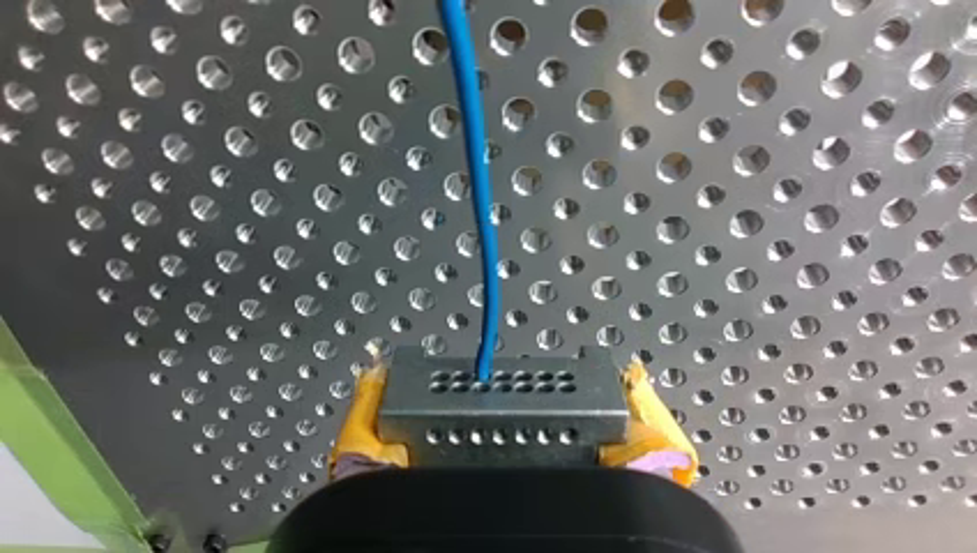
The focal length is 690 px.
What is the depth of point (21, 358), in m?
0.266
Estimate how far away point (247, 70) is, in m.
0.186
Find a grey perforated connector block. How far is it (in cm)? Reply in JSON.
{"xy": [531, 420], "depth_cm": 10.9}
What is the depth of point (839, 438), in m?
0.249
